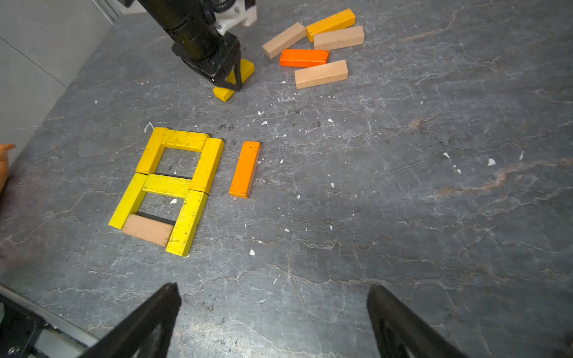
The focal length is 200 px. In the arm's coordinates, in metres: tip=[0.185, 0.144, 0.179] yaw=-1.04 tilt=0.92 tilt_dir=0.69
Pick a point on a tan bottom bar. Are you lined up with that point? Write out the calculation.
Tan bottom bar: at (148, 229)
Spot straight below the gripper: (306, 286)
Error right in the picture ~ -0.235 m
Error up in the picture ~ 0.070 m
Picture right, in the arm's axes = (cos(yaw), sin(yaw)) = (cos(-1.04), sin(-1.04)) = (0.506, -0.862)
Picture up, in the arm's axes = (-sin(yaw), cos(yaw)) = (0.862, 0.506)
Move = error right * picture right + error up * picture up = -0.235 * (0.506, -0.862) + 0.070 * (0.862, 0.506) = (-0.059, 0.238) m
Target = tip + move = (0.185, 0.144) + (-0.059, 0.238) = (0.126, 0.382) m
Distance to move = sqrt((-0.059)**2 + 0.238**2) = 0.245 m
Lined up (within 0.02 m)? 0.245 >= 0.02, so no
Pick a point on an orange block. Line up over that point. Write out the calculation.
Orange block: at (246, 169)
Spot straight below the gripper: (306, 286)
Error right in the picture ~ -0.083 m
Error up in the picture ~ 0.151 m
Picture right, in the arm's axes = (cos(yaw), sin(yaw)) = (cos(-1.04), sin(-1.04)) = (0.506, -0.862)
Picture up, in the arm's axes = (-sin(yaw), cos(yaw)) = (0.862, 0.506)
Move = error right * picture right + error up * picture up = -0.083 * (0.506, -0.862) + 0.151 * (0.862, 0.506) = (0.088, 0.148) m
Target = tip + move = (0.185, 0.144) + (0.088, 0.148) = (0.273, 0.292) m
Distance to move = sqrt(0.088**2 + 0.148**2) = 0.172 m
Lined up before the move (within 0.02 m)? 0.172 >= 0.02, so no
